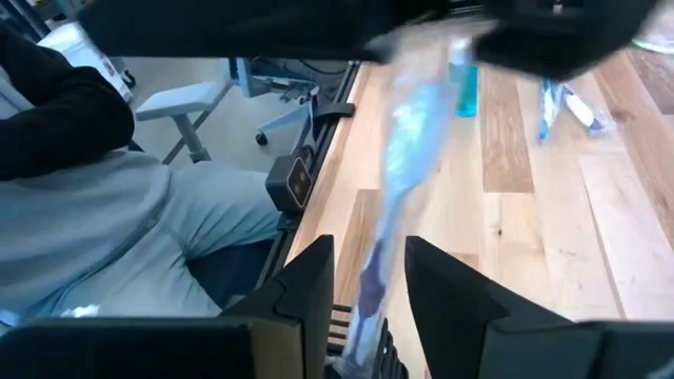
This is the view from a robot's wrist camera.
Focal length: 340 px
How far to the side of the end effector does the blue mouthwash bottle at (464, 112) lie (mm)?
148 millimetres right.

How much farther forward along the gripper's pointing direction is the blue mouthwash bottle at (464, 112) than the fingertips (mm)?
~339 millimetres.

